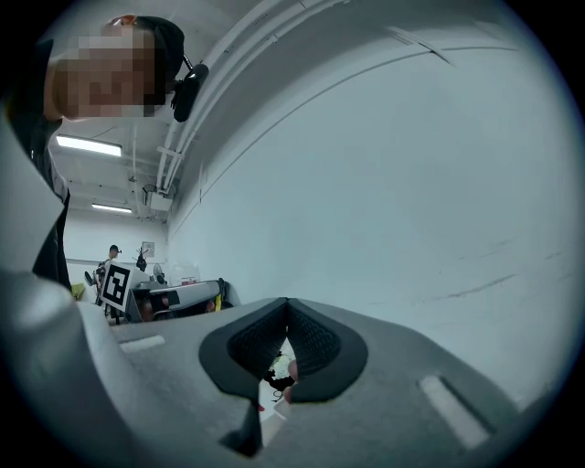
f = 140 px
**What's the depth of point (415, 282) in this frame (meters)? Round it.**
Roughly 0.34 meters.

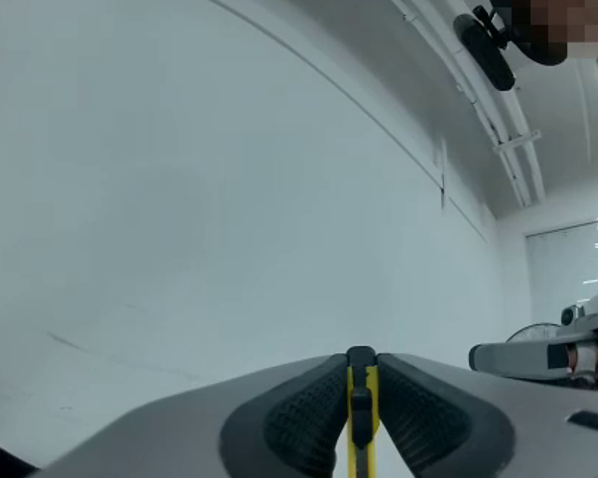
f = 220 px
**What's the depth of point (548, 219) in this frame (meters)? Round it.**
Roughly 1.22 meters.

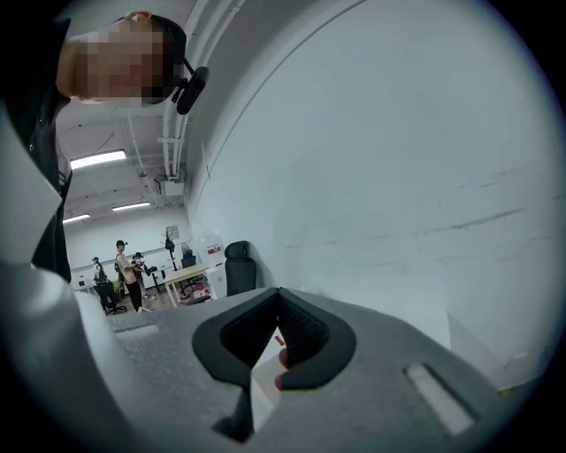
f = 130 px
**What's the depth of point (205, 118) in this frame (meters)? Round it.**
Roughly 1.48 meters.

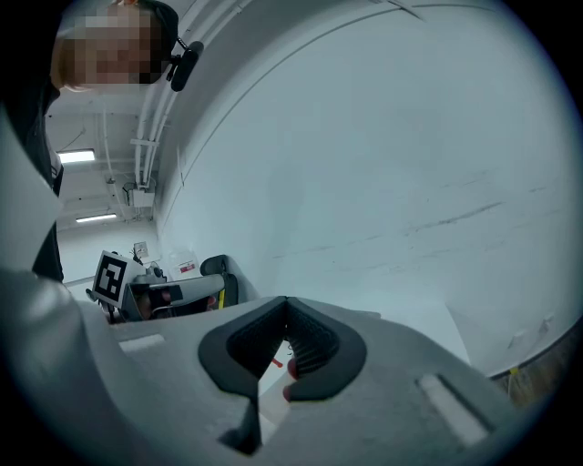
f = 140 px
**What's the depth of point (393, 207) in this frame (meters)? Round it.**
Roughly 0.40 meters.

